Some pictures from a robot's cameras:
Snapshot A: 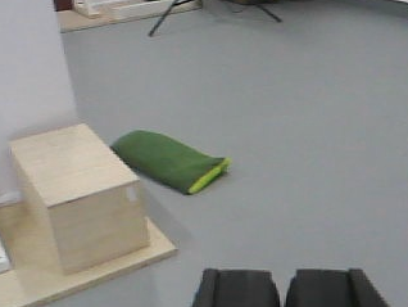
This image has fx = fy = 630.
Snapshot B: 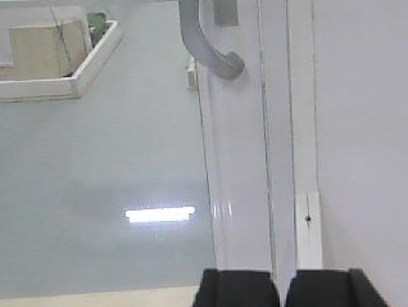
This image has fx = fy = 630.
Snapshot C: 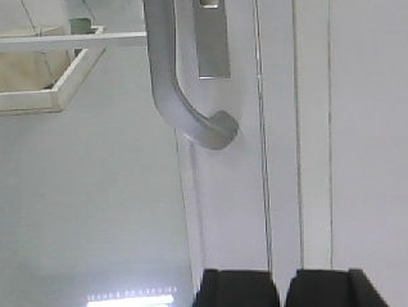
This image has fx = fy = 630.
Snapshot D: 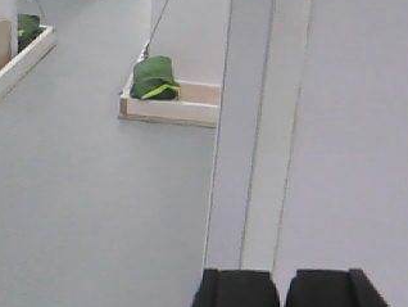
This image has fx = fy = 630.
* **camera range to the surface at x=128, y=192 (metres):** 2.89
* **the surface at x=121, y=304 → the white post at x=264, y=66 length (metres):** 1.76
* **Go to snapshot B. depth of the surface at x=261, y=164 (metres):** 0.79
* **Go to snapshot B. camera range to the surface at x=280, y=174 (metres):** 0.79
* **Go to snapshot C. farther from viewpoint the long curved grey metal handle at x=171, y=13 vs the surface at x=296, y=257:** surface at x=296, y=257
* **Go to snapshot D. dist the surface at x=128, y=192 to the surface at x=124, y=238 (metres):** 0.40
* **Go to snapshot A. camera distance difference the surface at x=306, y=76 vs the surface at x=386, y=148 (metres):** 0.76
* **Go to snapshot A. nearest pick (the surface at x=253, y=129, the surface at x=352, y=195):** surface at x=352, y=195
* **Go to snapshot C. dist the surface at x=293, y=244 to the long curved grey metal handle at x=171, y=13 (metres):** 0.27
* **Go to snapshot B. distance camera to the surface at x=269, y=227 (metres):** 0.82
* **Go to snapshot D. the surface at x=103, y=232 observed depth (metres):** 2.54
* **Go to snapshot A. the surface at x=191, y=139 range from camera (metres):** 2.49
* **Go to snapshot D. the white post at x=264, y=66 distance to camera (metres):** 0.51
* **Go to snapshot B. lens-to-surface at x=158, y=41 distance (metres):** 0.79
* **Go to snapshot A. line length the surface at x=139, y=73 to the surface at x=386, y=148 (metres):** 1.49
